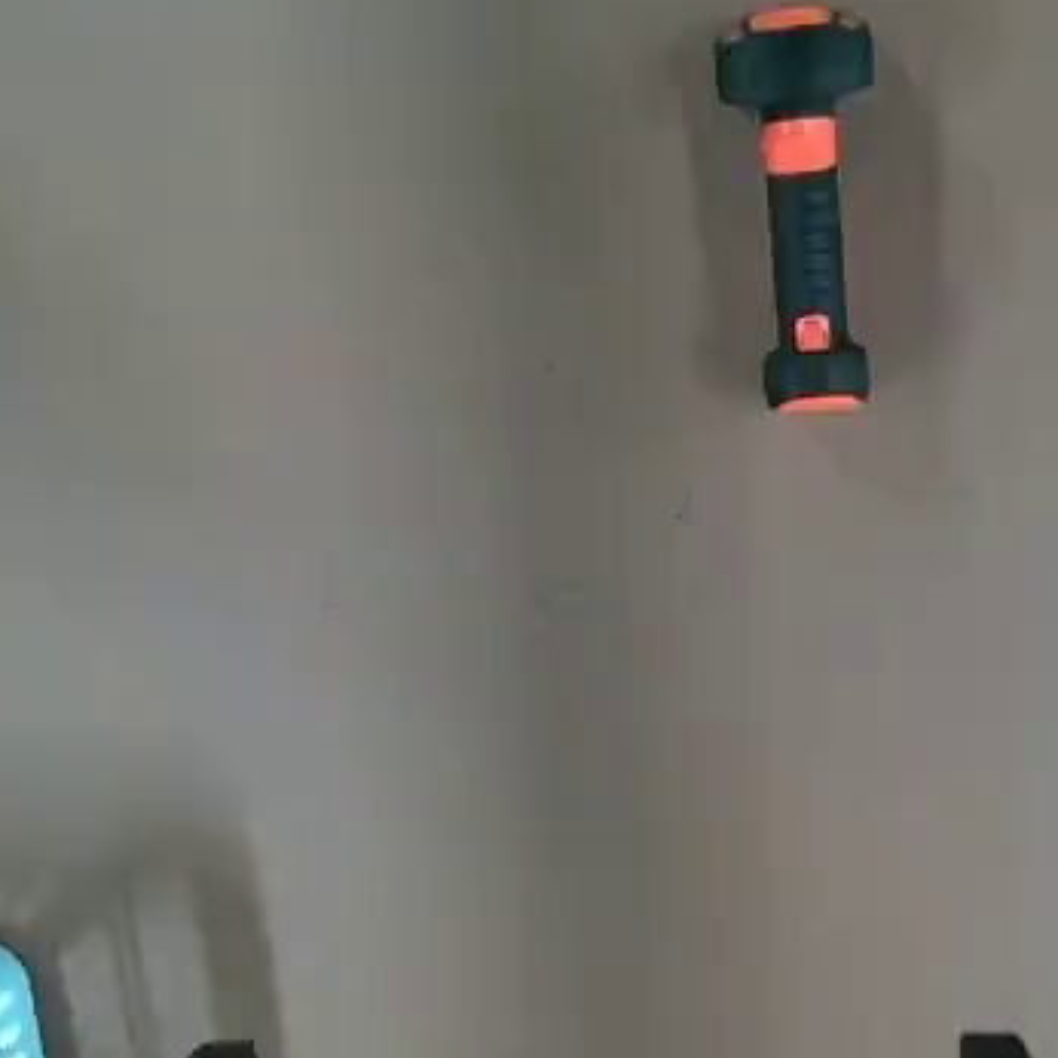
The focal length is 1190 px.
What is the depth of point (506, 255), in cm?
60.0
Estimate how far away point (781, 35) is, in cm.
48.7
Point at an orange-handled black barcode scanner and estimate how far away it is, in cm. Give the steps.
Position in the image: (793, 59)
Endpoints: (795, 7), (795, 411)
Apparent size = 411 − 7 = 404 px
Physical size ≈ 16.7 cm
Depth = focal length × physical size / apparent size = 1190 × 16.7 / 404 = 49.2 cm
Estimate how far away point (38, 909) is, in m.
0.692
